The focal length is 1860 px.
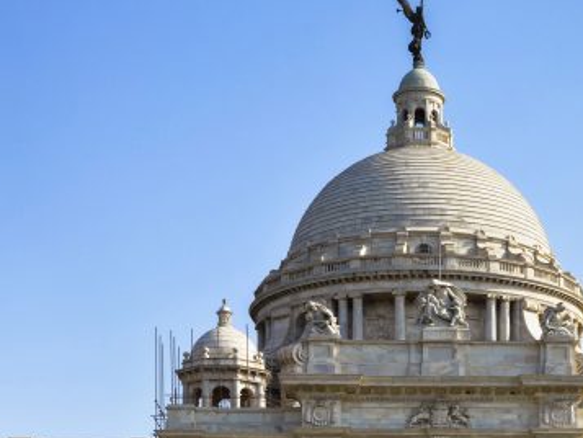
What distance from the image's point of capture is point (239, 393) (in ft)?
258

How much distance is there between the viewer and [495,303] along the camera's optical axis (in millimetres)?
78142

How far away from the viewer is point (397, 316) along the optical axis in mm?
76962

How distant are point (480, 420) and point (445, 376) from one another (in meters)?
1.86

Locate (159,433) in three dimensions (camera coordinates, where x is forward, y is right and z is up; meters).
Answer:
(63.58, -4.49, -7.32)

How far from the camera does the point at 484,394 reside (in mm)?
59636

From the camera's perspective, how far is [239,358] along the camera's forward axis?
78.6 metres

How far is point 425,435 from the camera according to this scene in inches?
2343

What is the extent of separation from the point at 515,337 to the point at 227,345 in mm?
12172

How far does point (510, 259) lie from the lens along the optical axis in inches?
3100

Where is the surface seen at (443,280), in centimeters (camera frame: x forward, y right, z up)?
(7641, 625, -252)

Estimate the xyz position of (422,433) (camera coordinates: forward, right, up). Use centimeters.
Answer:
(5949, 419, -690)

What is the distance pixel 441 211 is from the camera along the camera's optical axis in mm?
79484

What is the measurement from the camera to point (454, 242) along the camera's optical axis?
78072mm
